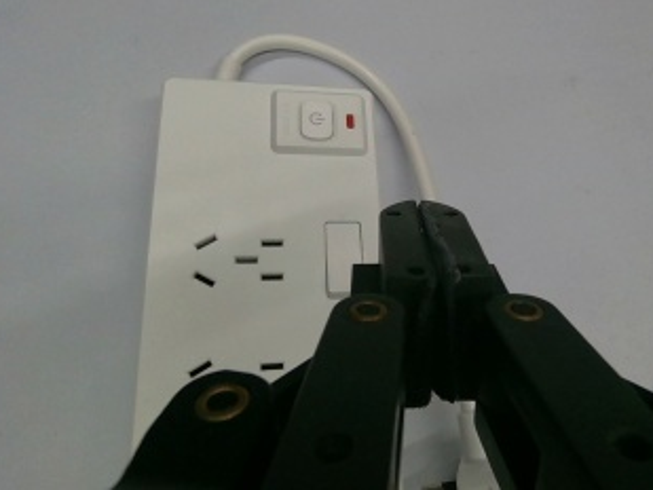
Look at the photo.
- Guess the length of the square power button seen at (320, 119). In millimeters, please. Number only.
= 38
